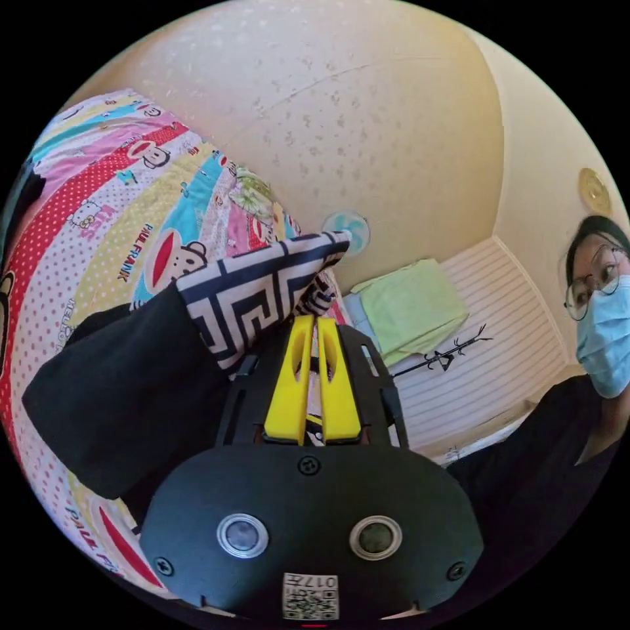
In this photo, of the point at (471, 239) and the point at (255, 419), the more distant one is the point at (471, 239).
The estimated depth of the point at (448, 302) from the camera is 1.59 m.
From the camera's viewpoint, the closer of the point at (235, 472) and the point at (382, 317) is the point at (235, 472).
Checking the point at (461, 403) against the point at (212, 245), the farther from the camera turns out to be the point at (461, 403).
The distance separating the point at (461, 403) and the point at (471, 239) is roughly 1.93 m.
